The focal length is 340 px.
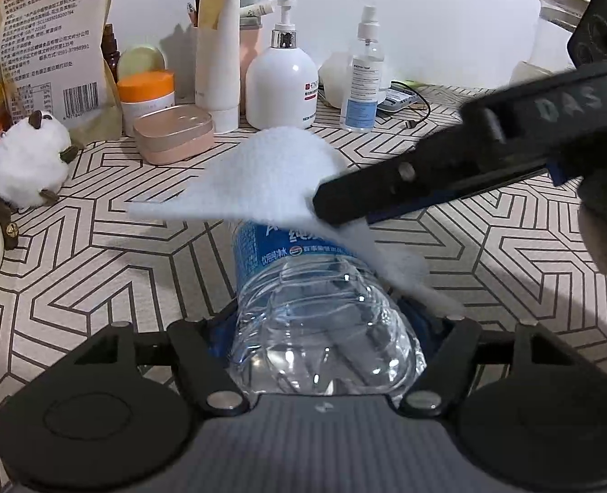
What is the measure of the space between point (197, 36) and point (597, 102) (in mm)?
330

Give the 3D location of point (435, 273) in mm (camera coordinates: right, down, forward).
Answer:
(80, 17, 194)

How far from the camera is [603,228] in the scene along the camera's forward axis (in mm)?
98

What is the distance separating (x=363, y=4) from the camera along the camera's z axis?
421mm

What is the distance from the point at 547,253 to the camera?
0.21 metres

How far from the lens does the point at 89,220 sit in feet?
0.69

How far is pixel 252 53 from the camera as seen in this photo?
311 millimetres

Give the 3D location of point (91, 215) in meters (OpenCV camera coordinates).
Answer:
(-0.158, -0.020, 0.215)

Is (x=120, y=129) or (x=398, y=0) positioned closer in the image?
(x=120, y=129)

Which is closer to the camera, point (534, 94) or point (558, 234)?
point (534, 94)

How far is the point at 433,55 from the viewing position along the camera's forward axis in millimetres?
512

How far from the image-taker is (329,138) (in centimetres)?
32.5

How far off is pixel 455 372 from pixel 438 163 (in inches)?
2.41

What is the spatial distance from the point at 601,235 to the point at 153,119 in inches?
13.34

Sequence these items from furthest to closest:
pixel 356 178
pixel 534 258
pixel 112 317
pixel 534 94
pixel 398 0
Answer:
1. pixel 398 0
2. pixel 534 258
3. pixel 112 317
4. pixel 356 178
5. pixel 534 94

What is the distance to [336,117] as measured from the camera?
0.37 metres

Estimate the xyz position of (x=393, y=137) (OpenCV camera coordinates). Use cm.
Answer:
(9.5, -11.7, 34.0)

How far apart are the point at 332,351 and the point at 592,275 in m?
0.24

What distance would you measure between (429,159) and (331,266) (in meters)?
0.05

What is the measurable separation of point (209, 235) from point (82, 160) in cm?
19.2

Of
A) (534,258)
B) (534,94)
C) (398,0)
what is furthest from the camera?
(398,0)

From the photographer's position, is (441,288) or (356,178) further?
(441,288)

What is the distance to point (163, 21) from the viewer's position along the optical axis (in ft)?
1.13
